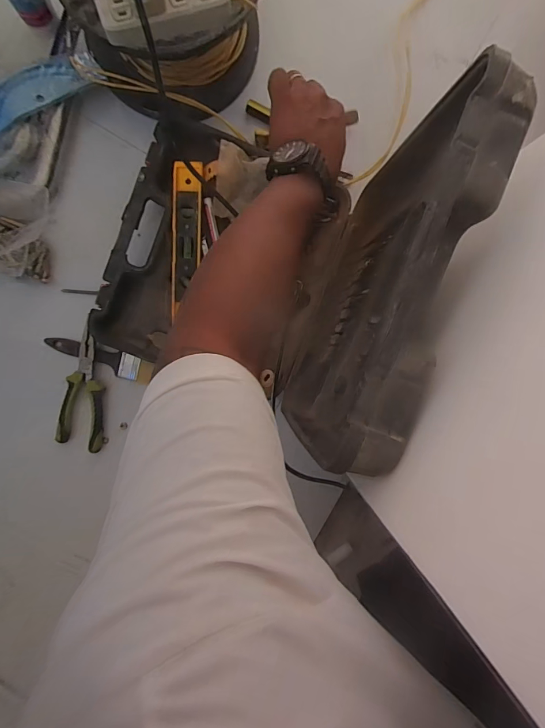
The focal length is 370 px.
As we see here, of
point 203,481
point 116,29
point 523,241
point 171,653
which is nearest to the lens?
point 171,653

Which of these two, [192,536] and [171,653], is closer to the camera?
[171,653]

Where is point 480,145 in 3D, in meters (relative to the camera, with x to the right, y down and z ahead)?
(0.145, -0.153, 0.261)

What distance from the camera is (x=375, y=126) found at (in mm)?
662

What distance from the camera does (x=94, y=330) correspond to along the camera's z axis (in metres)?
0.537

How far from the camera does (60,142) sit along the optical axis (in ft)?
1.816

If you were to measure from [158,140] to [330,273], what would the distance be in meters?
0.303

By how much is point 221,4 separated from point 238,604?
1.845 ft

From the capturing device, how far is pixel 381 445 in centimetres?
26.5

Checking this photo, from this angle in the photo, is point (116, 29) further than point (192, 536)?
Yes

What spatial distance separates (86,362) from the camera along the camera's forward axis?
22.39 inches

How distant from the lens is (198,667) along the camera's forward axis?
0.137 metres

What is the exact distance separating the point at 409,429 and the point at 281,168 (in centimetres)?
27.7

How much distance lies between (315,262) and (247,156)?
0.174m

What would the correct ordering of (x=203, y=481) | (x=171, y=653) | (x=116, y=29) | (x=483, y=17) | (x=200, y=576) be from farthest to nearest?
(x=483, y=17) > (x=116, y=29) > (x=203, y=481) > (x=200, y=576) > (x=171, y=653)

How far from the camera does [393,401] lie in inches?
10.71

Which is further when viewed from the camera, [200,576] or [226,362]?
[226,362]

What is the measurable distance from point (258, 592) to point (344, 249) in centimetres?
46.4

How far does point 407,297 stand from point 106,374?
1.618ft

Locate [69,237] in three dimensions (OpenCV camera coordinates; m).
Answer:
(-0.315, -0.196, 0.583)

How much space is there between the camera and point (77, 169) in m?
0.586

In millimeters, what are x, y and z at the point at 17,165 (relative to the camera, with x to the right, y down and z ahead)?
(-364, -284, 535)

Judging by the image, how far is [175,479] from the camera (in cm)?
19.8
